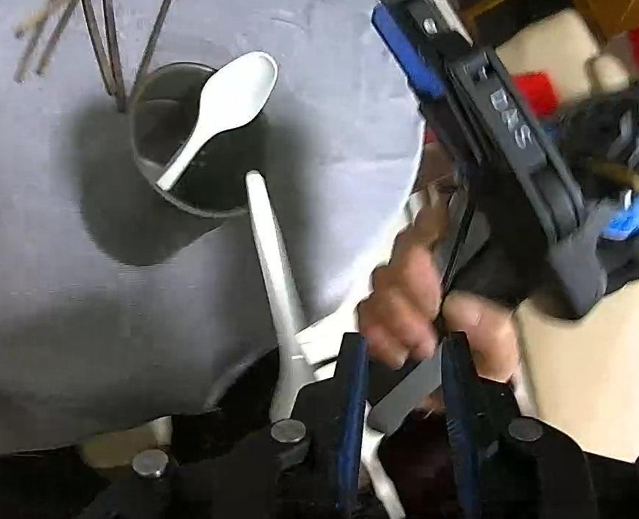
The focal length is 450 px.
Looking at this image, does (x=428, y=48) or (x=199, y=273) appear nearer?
(x=428, y=48)

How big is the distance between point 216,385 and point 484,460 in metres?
0.236

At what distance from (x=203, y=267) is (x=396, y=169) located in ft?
0.896

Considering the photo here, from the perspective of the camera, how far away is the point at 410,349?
0.691 ft

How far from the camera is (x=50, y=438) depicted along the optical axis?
0.653ft

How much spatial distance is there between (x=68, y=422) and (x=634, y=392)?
1.627m

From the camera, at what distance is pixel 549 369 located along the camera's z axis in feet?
4.595

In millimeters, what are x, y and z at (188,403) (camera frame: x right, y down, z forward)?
(-84, 90, 263)

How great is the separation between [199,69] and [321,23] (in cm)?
32.1

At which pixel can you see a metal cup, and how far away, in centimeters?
[227, 170], 24.1 centimeters

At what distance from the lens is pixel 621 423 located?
4.066 ft

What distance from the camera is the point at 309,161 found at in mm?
396

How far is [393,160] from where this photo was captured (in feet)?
1.604

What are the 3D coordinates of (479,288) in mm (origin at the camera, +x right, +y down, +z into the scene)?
(75, 14, 202)

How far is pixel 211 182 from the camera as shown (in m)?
0.246

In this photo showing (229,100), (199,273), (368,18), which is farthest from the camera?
(368,18)

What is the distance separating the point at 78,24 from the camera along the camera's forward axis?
0.264m

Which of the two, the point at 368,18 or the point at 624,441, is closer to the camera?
the point at 368,18

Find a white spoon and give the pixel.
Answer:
(277, 270)
